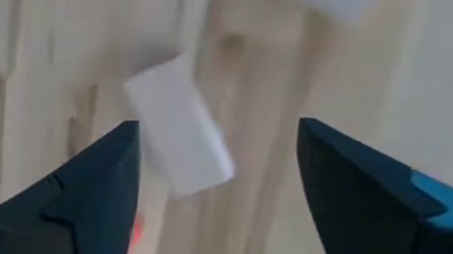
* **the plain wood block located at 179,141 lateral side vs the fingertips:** Left
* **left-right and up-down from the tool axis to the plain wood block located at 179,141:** Left 0.013 meters; down 0.045 meters
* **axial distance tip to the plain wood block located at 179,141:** 0.073 meters
